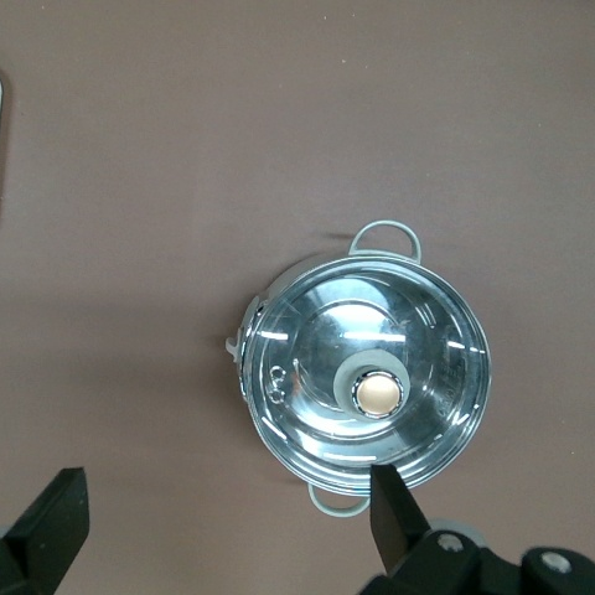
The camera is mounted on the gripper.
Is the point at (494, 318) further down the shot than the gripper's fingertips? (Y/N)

N.

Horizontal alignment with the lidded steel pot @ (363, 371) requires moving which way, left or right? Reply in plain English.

The side of the gripper that the lidded steel pot @ (363, 371) is on is the right.

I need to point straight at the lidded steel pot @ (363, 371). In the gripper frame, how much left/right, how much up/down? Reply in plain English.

The alignment correction needed for the lidded steel pot @ (363, 371) in the gripper frame is 10.5 centimeters to the right and 3.4 centimeters down.

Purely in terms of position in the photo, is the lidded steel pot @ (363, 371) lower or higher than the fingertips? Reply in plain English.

In the photo, the lidded steel pot @ (363, 371) appears higher than the fingertips.

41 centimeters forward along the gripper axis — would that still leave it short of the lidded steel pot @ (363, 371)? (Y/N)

N

